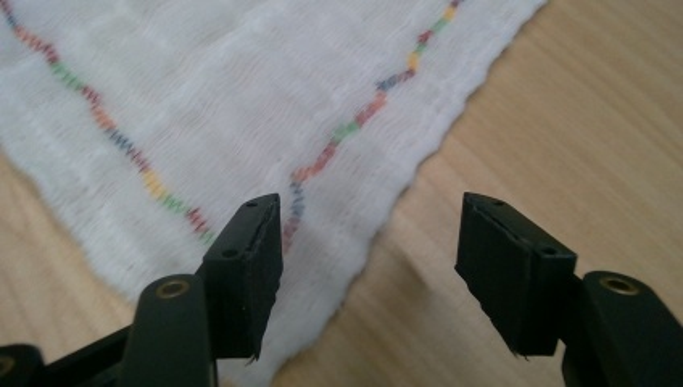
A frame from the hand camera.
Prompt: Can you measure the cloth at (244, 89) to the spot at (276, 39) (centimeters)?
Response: About 3.0 cm apart.

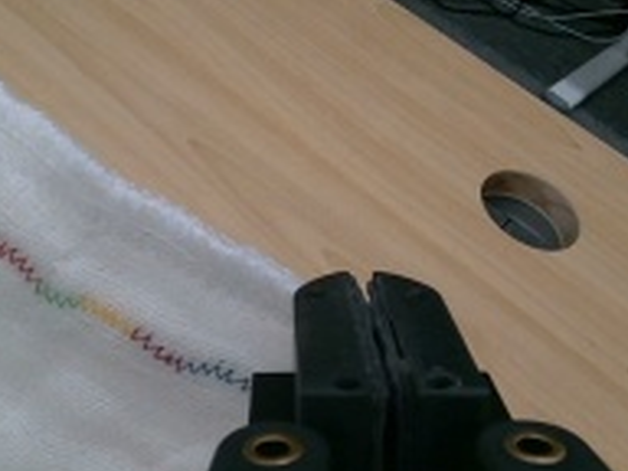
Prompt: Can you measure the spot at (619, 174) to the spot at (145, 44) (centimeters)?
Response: About 24.6 cm apart.

